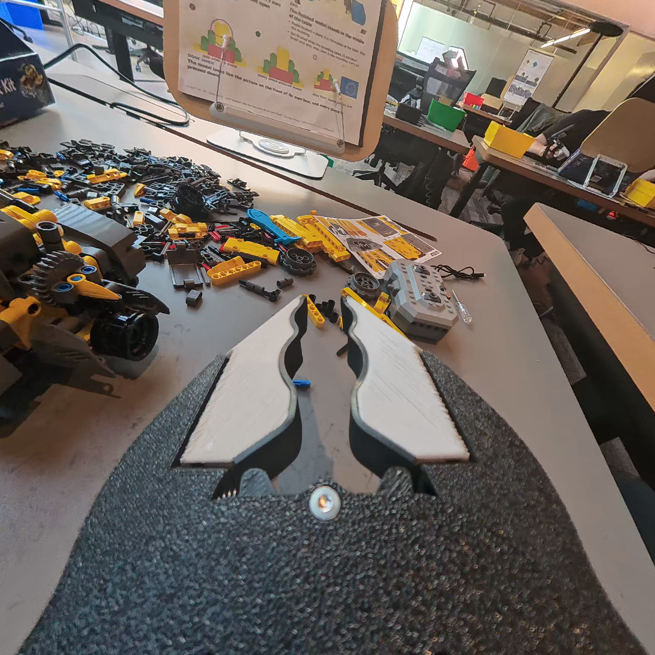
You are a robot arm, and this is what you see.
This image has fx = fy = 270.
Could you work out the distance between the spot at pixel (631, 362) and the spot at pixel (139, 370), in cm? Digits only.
40.7
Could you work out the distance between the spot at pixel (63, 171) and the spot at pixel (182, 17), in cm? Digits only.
26.8
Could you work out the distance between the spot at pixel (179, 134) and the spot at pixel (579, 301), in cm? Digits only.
68.5
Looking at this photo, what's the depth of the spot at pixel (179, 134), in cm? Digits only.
50.5
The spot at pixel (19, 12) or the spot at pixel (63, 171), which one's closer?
spot at pixel (63, 171)
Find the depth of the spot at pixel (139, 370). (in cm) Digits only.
18.2
